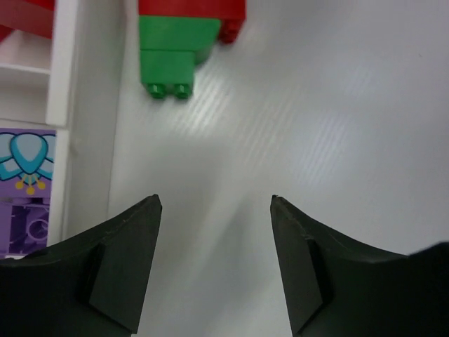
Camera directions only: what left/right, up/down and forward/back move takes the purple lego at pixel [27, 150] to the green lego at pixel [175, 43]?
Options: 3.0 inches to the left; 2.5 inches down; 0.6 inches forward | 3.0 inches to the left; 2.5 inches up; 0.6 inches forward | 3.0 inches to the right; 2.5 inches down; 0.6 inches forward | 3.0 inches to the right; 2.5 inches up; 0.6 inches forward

3.0 inches to the right; 2.5 inches up; 0.6 inches forward

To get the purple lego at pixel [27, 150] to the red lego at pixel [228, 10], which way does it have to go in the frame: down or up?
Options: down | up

up

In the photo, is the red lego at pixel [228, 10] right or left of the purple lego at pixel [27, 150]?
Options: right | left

right

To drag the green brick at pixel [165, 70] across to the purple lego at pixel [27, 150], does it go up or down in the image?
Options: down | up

down

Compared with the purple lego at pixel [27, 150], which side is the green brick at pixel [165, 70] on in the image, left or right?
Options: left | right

right

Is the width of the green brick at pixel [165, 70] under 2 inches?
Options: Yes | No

Yes

